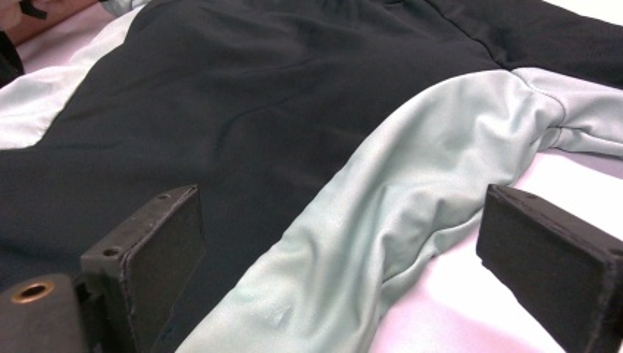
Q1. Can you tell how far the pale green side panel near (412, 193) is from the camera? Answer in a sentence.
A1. The camera is separated from the pale green side panel near (412, 193) by 129 millimetres.

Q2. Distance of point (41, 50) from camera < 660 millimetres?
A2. yep

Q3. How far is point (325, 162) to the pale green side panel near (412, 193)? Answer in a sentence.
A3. As the crow flies, point (325, 162) to the pale green side panel near (412, 193) is 42 millimetres.

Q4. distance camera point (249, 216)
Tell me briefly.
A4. The scene depth at point (249, 216) is 148 millimetres.

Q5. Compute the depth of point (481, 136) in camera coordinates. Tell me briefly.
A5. The scene depth at point (481, 136) is 144 millimetres.

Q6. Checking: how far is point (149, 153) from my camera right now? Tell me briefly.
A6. The distance from the camera to point (149, 153) is 183 millimetres.

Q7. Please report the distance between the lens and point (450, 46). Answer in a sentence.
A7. From where the picture was taken, point (450, 46) is about 177 millimetres away.

